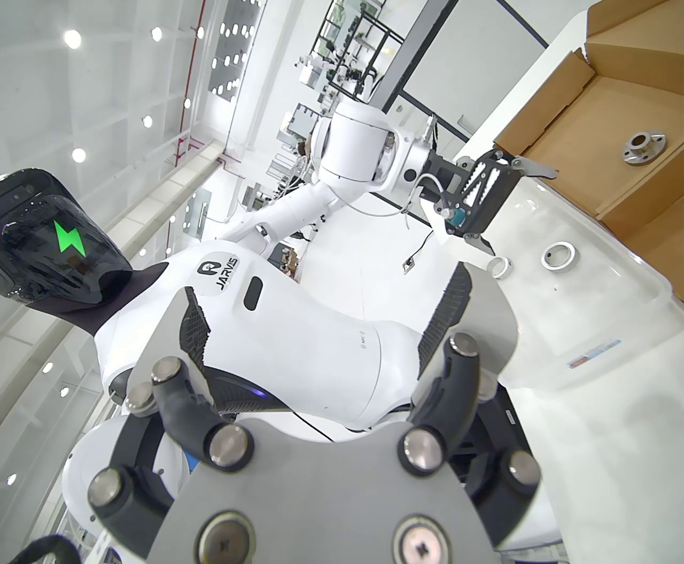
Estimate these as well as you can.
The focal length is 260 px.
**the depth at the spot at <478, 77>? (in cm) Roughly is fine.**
about 80 cm

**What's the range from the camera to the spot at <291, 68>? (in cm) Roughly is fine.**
about 400 cm

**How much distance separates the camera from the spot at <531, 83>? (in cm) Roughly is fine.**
about 59 cm

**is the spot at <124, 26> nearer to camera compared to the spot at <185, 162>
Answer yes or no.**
yes

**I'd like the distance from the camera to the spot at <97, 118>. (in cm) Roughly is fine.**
about 312 cm

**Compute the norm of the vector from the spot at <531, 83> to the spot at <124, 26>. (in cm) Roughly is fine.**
about 462 cm

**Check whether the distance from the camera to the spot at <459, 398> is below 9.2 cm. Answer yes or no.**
yes

